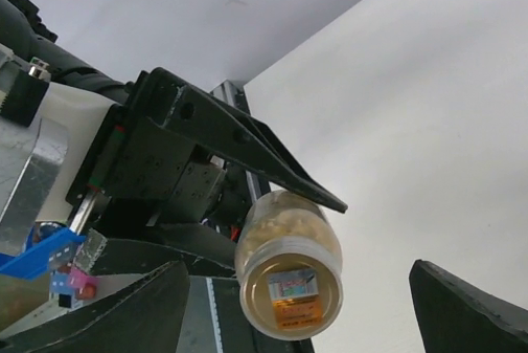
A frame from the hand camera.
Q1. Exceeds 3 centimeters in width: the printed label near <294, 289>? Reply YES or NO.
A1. NO.

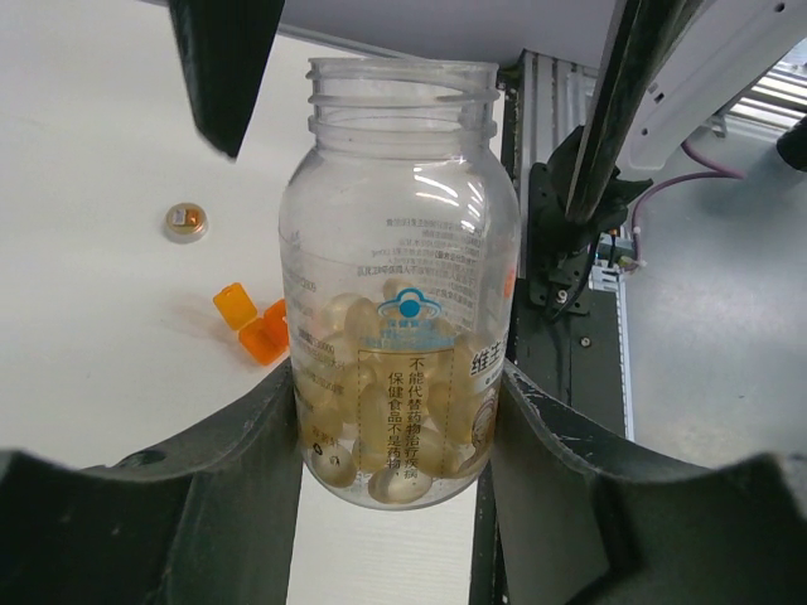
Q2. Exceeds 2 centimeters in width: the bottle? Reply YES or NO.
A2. YES.

